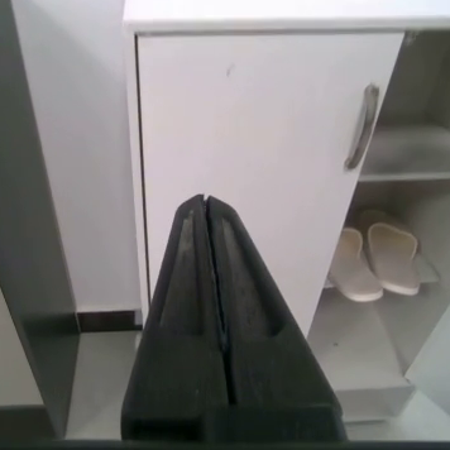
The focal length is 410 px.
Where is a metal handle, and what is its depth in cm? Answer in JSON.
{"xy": [370, 91], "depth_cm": 41.2}
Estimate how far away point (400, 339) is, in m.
0.823
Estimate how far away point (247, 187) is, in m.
0.482
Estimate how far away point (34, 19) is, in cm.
61.6
